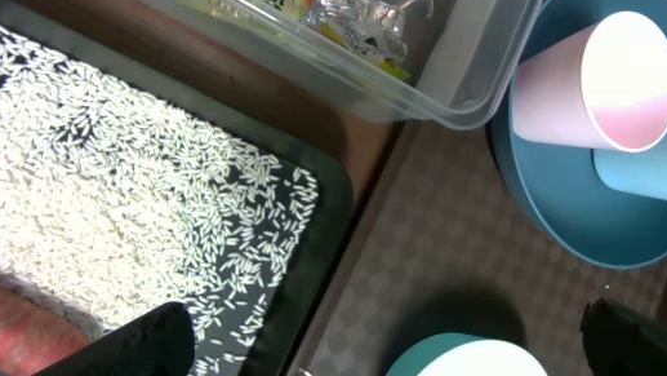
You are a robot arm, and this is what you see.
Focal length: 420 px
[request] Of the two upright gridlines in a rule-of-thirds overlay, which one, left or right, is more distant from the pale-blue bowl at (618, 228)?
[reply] left
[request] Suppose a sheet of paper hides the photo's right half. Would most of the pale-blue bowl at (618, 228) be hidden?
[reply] yes
